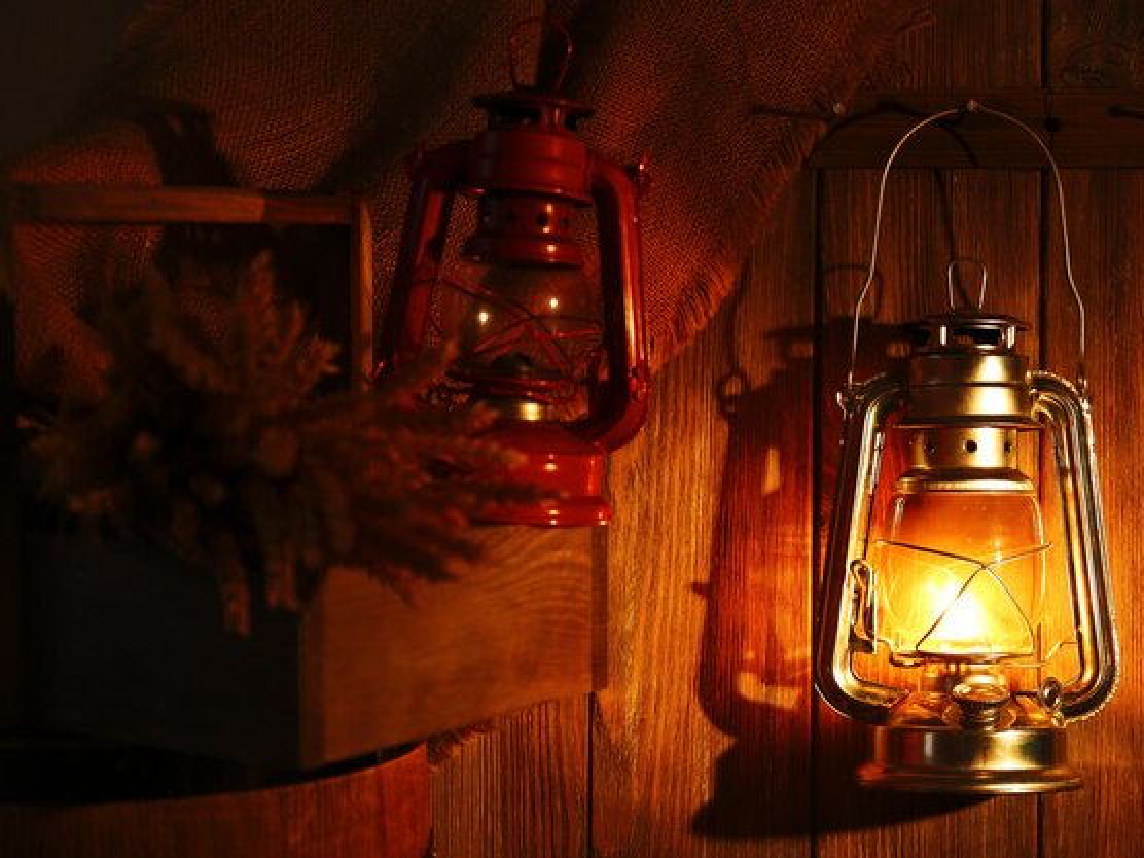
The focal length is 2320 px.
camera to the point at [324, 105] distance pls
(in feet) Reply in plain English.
4.4 ft.
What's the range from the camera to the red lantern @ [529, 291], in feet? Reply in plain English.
It's about 4.0 ft away.
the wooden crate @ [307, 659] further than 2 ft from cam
Yep.
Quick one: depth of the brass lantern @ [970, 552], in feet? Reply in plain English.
It's 4.3 ft away.
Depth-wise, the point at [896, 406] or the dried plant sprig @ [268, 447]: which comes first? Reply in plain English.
The nearer one is the dried plant sprig @ [268, 447].
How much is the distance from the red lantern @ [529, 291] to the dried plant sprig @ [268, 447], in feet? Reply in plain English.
Somewhere around 0.8 ft.
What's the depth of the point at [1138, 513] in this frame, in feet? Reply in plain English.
I'd estimate 4.6 ft.
